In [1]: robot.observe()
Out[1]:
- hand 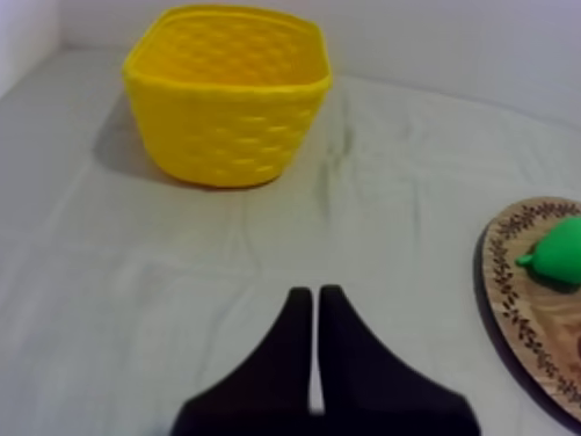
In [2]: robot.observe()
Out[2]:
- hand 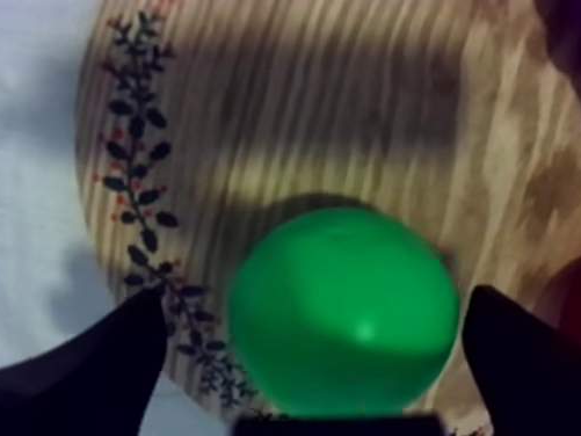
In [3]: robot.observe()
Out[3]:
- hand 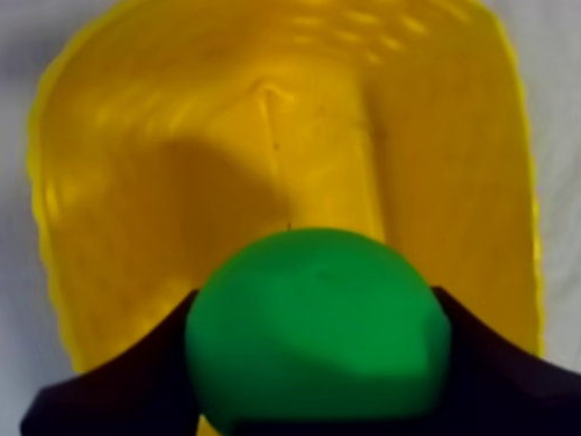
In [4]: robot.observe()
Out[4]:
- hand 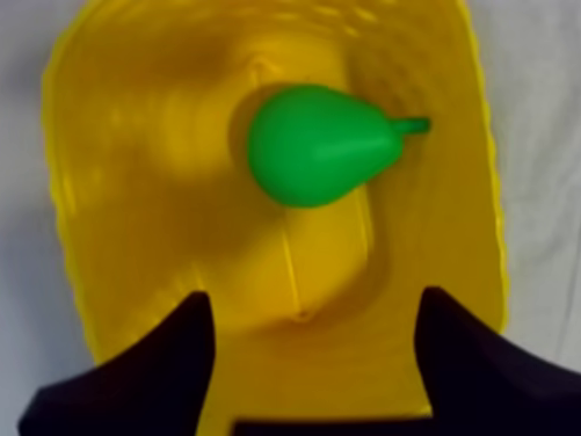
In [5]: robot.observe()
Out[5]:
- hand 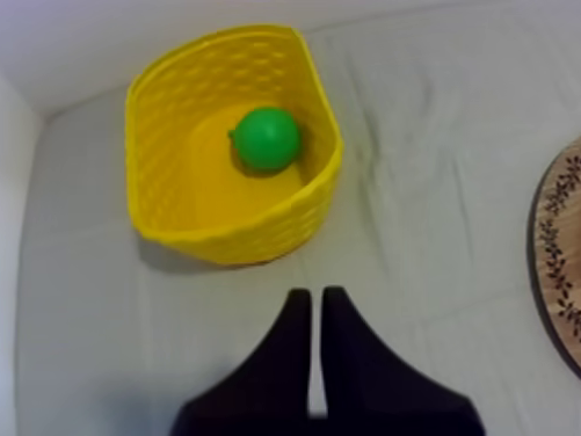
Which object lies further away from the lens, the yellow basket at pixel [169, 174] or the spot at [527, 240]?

The yellow basket at pixel [169, 174] sits farther back.

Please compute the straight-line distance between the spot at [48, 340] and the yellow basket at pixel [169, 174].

I get 26.3 cm.

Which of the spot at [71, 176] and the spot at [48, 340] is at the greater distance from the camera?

The farther one is the spot at [71, 176].

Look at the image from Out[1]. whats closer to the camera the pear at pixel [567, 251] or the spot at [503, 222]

It looks like the pear at pixel [567, 251] is nearer.

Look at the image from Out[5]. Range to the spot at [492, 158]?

46.0 cm.

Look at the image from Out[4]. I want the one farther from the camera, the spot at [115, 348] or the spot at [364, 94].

The spot at [364, 94], I'd say.

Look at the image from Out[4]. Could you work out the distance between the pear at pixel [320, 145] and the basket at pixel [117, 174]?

10.8 cm or so.

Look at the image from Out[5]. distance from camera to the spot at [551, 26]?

The camera is 52.7 cm from the spot at [551, 26].

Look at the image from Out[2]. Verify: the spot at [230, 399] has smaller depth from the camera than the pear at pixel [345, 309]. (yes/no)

No

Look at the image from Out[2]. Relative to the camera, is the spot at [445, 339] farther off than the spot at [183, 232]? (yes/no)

No

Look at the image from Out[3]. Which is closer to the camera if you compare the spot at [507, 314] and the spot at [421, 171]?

The spot at [507, 314].

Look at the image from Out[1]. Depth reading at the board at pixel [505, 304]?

The depth is 35.2 cm.

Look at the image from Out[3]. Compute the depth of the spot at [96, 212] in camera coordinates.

18.9 cm or so.

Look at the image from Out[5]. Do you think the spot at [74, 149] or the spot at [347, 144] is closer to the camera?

The spot at [347, 144] is the nearer one.

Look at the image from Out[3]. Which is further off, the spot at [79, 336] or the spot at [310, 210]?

The more distant is the spot at [310, 210].

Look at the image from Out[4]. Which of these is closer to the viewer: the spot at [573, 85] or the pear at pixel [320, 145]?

The pear at pixel [320, 145], I think.

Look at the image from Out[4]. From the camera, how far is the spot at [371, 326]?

It's about 27.1 cm away.

